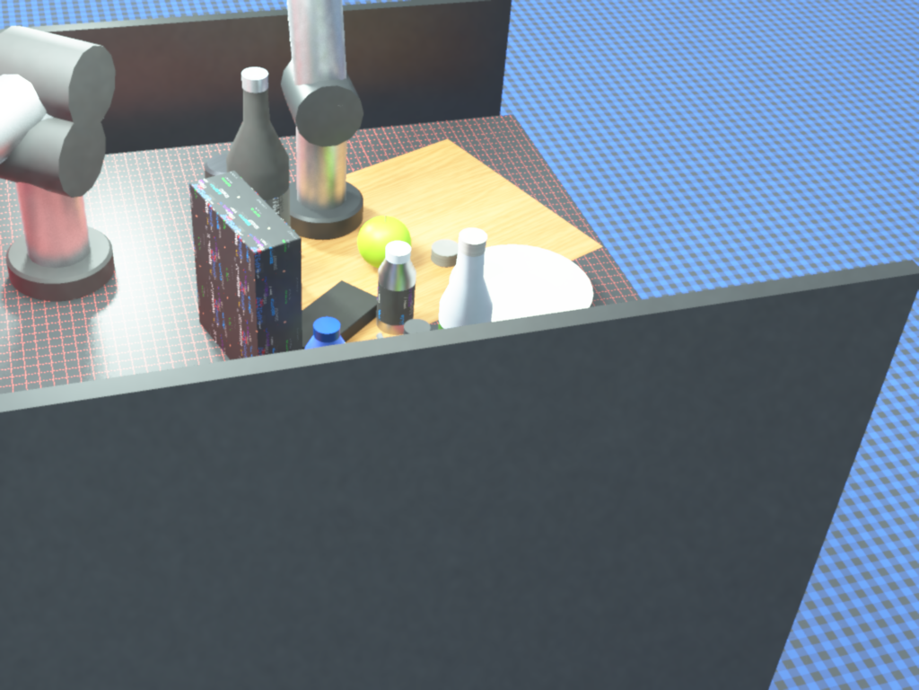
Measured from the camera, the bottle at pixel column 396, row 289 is 1.55 meters away.
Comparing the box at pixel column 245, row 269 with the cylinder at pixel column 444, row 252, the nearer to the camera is the box.
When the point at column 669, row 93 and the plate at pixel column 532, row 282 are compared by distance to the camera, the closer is the plate at pixel column 532, row 282.
